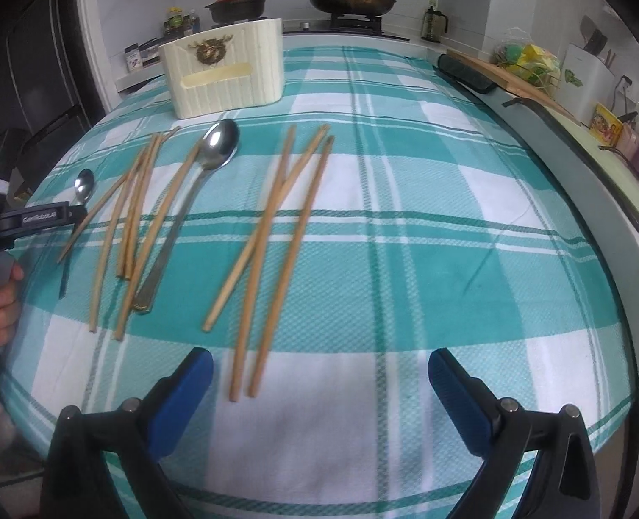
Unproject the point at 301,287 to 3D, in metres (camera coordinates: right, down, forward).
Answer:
(-0.010, 0.016, 0.146)

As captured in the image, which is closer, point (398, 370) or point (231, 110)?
point (398, 370)

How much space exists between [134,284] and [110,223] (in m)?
0.086

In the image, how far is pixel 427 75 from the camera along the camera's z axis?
46.7 cm

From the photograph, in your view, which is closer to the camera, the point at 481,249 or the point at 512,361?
the point at 512,361

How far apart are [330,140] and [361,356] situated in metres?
0.203

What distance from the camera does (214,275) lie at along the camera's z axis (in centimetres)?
15.1

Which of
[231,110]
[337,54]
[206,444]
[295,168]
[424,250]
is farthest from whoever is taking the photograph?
[337,54]

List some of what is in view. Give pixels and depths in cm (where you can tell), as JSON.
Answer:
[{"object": "table", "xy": [451, 275], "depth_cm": 15.1}, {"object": "cutting board", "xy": [514, 80]}, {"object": "larger spoon", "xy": [218, 144], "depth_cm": 21.7}, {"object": "holder", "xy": [223, 76], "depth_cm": 26.2}]

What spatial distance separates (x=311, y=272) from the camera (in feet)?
0.501

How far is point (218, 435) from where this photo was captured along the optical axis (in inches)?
3.78

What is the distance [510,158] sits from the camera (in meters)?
0.249

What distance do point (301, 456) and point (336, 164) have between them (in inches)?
8.40

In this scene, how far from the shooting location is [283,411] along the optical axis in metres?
0.106

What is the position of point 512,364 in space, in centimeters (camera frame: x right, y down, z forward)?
(11.4, 6.0, 11.3)

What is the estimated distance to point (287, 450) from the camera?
0.094m

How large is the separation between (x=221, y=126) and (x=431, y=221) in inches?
8.39

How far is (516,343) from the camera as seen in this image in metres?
0.120
